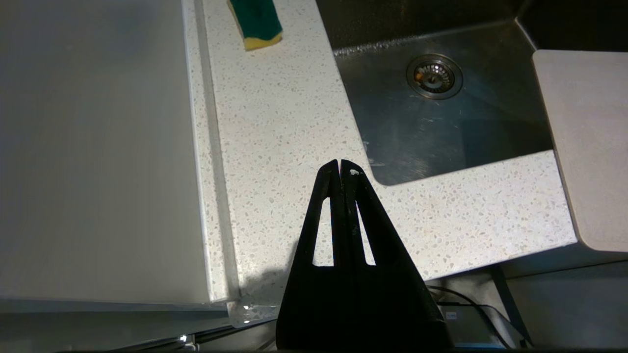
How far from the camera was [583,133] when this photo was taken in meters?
0.352

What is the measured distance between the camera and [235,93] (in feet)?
1.267

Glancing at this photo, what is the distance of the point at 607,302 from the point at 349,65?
0.763m

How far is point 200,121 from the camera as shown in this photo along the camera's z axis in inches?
12.97

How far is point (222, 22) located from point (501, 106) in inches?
21.36

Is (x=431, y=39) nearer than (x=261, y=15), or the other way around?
(x=261, y=15)

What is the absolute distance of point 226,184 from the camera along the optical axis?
34.5 cm

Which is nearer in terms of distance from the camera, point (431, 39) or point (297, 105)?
point (297, 105)

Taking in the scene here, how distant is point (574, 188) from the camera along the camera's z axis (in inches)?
12.90

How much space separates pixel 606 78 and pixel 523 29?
0.403 m

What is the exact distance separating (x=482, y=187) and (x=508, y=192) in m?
0.026

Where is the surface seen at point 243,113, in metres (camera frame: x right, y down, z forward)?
(-0.082, -0.081, 0.376)

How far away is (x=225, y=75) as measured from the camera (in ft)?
1.301

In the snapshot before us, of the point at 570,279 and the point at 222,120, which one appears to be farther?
the point at 570,279

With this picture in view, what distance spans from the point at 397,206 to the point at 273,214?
126 millimetres

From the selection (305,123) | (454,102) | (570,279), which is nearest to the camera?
(305,123)

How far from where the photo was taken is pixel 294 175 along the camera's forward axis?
34.5 cm

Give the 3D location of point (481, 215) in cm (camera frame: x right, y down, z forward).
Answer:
(16.8, 3.3, 32.0)

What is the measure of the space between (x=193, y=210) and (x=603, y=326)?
92.1 centimetres

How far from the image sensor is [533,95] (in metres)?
0.644

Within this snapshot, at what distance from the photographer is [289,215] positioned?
0.328m

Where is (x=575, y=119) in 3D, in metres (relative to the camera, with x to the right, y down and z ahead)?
(0.296, -0.071, 0.358)

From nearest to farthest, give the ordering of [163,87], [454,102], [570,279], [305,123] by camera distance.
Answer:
[163,87]
[305,123]
[454,102]
[570,279]
